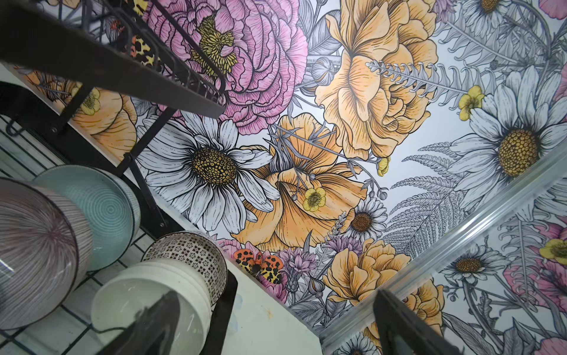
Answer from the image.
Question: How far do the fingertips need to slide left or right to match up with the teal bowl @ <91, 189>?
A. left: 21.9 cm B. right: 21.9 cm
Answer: A

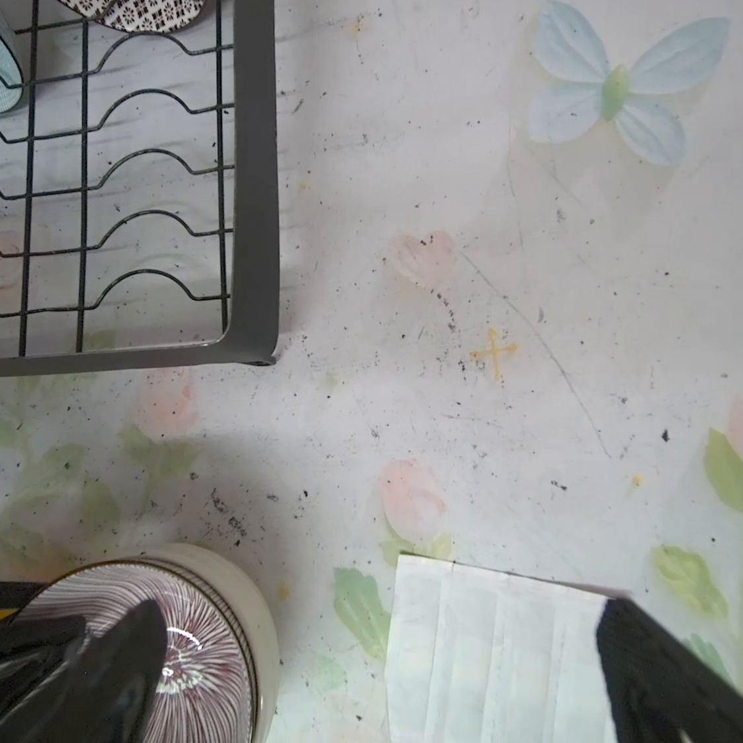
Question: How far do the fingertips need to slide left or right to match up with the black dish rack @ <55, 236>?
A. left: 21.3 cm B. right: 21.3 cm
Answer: A

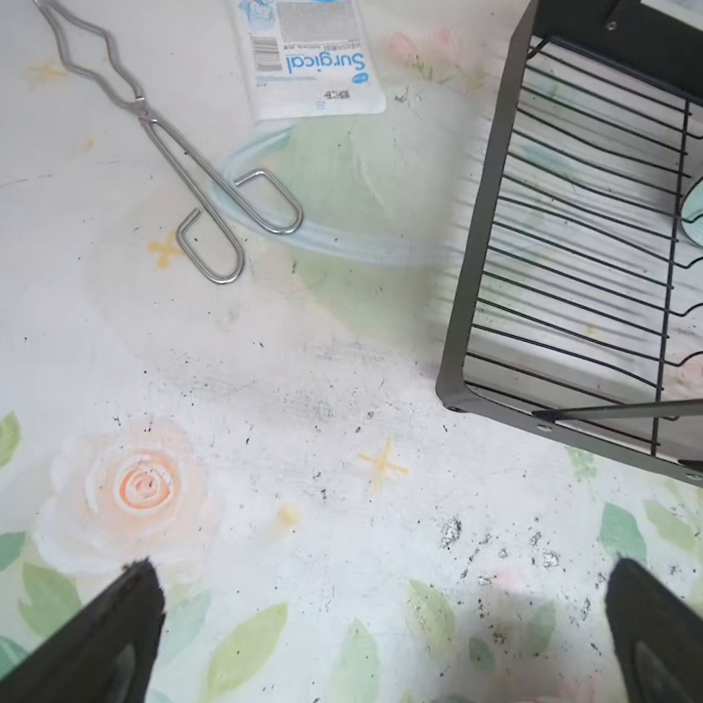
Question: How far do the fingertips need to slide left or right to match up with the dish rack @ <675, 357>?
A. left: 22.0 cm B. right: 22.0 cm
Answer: B

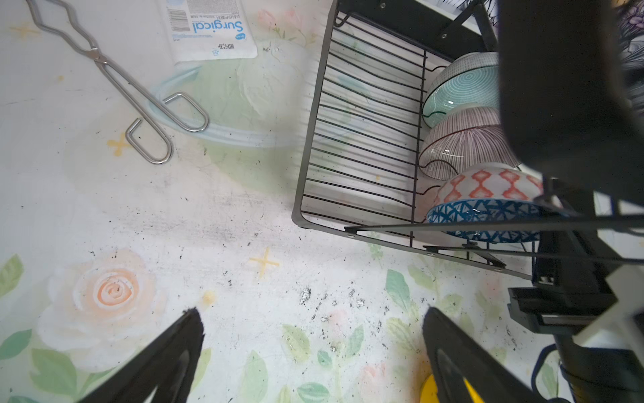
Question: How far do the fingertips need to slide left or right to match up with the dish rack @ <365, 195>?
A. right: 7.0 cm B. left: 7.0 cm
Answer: A

